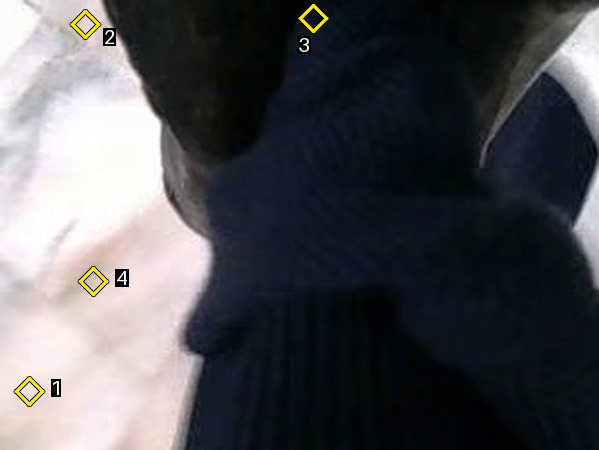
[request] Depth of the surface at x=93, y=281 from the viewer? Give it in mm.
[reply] 896 mm
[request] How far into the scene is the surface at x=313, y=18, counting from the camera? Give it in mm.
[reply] 63 mm
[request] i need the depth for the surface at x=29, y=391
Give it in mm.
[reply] 908 mm
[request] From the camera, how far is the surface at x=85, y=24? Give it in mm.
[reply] 920 mm
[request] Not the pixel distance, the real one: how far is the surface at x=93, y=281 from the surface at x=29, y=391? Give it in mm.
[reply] 157 mm
